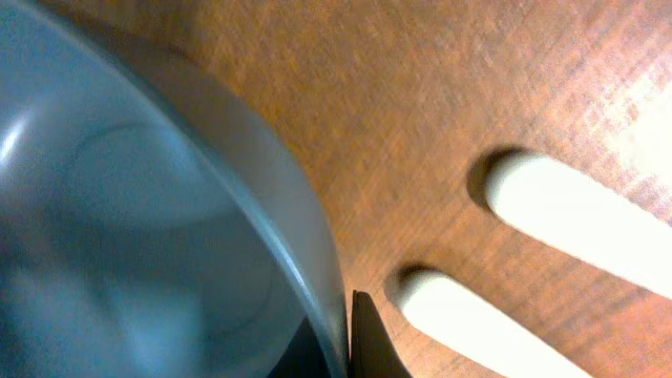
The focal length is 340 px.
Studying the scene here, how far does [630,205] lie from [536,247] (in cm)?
2.7

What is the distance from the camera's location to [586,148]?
3.76 inches

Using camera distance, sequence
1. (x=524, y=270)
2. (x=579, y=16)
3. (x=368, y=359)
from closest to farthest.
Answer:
1. (x=368, y=359)
2. (x=579, y=16)
3. (x=524, y=270)

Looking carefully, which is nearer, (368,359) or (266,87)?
(368,359)

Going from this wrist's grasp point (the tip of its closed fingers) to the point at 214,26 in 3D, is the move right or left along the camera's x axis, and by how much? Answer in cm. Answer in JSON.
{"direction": "left", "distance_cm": 3.6}

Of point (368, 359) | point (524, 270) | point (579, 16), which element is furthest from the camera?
point (524, 270)

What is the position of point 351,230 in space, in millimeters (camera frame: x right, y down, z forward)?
(6, 15, 117)

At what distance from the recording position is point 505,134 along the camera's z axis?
0.10 m

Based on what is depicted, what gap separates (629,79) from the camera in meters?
0.09

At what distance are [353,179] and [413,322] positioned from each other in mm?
55

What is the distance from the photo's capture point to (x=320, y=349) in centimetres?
6.4

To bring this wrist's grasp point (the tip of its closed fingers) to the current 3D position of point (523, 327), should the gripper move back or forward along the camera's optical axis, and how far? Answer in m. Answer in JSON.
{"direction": "forward", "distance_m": 0.023}

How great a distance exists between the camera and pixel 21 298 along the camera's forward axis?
13.3 centimetres

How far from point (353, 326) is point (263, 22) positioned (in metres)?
0.09

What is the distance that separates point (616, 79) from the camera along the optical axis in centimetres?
8.9

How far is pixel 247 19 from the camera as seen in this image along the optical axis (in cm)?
10.0

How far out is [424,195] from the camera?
10.8 cm

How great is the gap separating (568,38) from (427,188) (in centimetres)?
5.4

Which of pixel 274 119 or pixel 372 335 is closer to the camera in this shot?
pixel 372 335

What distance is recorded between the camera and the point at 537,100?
0.306ft

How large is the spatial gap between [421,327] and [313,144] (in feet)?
0.24

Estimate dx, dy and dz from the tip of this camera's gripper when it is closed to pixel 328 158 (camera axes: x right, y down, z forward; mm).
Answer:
(-1, -44, 15)

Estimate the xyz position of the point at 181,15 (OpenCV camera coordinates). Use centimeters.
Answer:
(-4.6, -5.3, 10.3)

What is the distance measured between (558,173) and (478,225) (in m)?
0.03

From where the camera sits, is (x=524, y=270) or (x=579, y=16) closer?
(x=579, y=16)

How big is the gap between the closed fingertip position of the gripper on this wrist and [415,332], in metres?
0.05

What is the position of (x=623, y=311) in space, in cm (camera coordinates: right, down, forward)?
(9.5, 4.0, 11.0)
